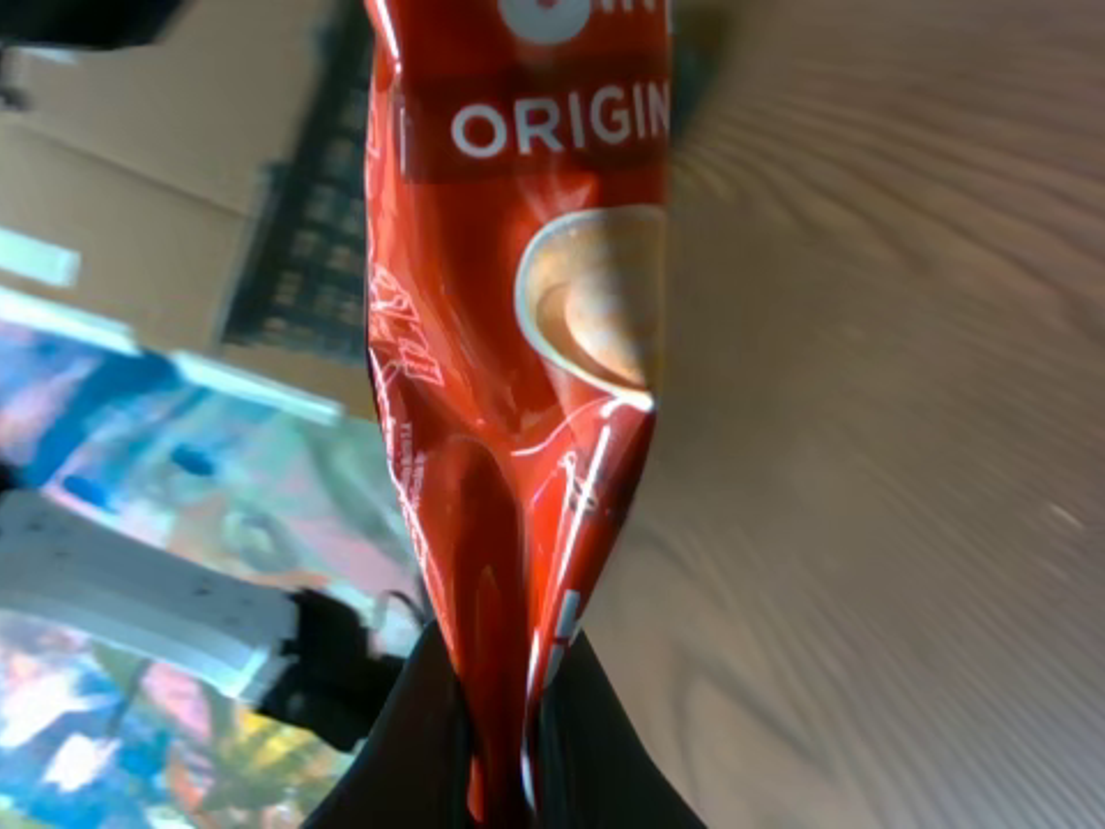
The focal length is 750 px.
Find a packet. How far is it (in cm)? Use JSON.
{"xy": [521, 95], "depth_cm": 6.1}
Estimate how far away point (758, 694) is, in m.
0.331
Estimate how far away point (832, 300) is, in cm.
37.1
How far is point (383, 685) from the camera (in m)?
0.534
